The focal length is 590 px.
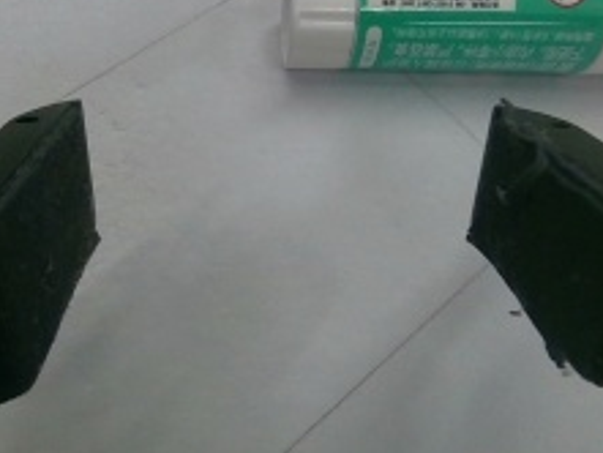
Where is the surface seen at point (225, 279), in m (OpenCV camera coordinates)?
(-0.017, 0.011, 0.126)

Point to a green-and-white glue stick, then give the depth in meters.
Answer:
[500, 12], 0.131 meters

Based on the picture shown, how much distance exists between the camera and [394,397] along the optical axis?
12.2 cm

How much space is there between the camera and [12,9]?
144mm

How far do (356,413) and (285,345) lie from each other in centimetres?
1.9

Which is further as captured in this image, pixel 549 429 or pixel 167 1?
pixel 167 1

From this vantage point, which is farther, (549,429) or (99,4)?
(99,4)

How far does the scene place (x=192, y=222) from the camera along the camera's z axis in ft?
0.425

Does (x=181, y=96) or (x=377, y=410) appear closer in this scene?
(x=377, y=410)

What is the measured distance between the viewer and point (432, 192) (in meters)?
0.139

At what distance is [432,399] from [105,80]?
103 mm

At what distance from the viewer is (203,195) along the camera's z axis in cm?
13.2

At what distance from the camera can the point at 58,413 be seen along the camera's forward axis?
4.41 inches

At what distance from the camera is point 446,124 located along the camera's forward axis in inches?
5.77

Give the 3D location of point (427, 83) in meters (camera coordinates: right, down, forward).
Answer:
(0.031, -0.036, 0.150)

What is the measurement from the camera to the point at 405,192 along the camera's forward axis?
0.139m

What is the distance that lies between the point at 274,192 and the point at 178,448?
5.7 cm

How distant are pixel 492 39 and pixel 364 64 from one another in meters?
0.028
